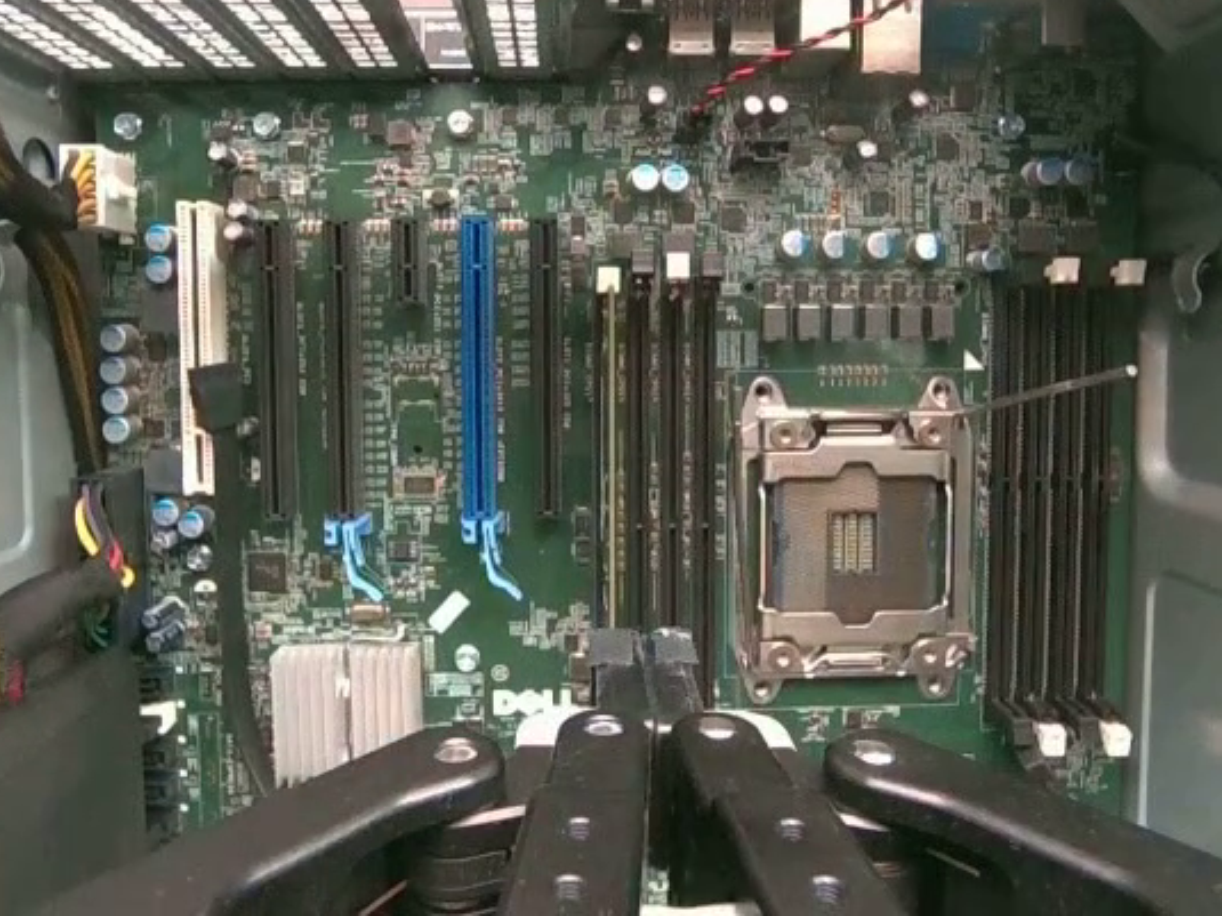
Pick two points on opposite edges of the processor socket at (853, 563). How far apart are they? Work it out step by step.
True size: about 8.4 cm
Opposite edges: (853, 410), (853, 677)
Size in the image = 677 - 410 = 267 px
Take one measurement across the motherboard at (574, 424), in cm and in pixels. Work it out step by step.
True size: about 31.8 cm
Opposite edges: (109, 437), (1130, 409)
Size in the image = sqrt((1130 - 109)^2 + (437 - 409)^2) = 1021 px
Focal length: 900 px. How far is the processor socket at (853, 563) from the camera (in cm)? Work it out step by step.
Distance from the camera = focal length * true size / size in the image = 900 * 8.4 / 267 = 28.3 cm
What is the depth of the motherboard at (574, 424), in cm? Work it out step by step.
Distance from the camera = focal length * true size / size in the image = 900 * 31.8 / 1021 = 28.0 cm
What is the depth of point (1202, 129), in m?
0.257
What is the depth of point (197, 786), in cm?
28.3
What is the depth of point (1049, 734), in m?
0.271
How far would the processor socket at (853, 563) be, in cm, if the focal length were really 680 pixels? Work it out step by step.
Distance from the camera = focal length * true size / size in the image = 680 * 8.4 / 267 = 21.4 cm
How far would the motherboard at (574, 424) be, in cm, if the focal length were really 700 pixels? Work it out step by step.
Distance from the camera = focal length * true size / size in the image = 700 * 31.8 / 1021 = 21.8 cm
